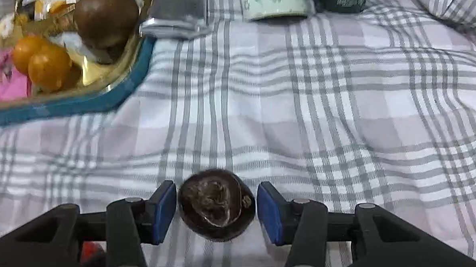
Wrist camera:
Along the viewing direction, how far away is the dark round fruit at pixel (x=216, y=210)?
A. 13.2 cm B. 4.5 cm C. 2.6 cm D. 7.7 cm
A

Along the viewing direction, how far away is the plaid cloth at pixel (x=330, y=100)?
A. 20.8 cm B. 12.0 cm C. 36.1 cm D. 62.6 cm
A

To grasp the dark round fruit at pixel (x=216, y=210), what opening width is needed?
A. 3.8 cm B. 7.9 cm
A

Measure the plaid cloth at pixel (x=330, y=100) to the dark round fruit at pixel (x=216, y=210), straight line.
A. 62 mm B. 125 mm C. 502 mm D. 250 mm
B

